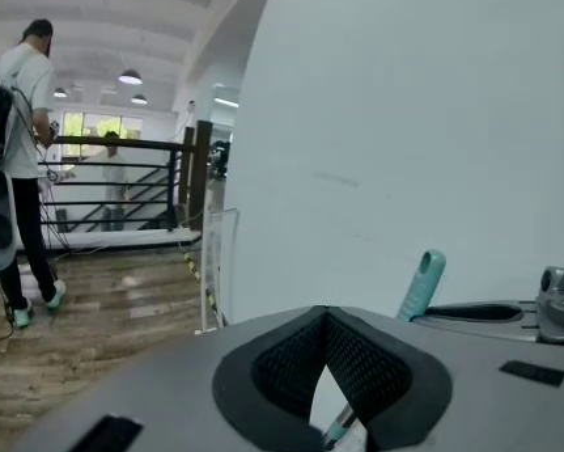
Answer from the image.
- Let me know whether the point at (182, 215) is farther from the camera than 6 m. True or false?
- false
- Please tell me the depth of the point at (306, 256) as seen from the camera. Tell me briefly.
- Looks like 0.488 m.
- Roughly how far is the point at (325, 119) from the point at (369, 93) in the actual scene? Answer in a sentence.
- They're about 0.125 m apart.
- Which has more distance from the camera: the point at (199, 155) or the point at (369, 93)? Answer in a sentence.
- It would be the point at (199, 155).
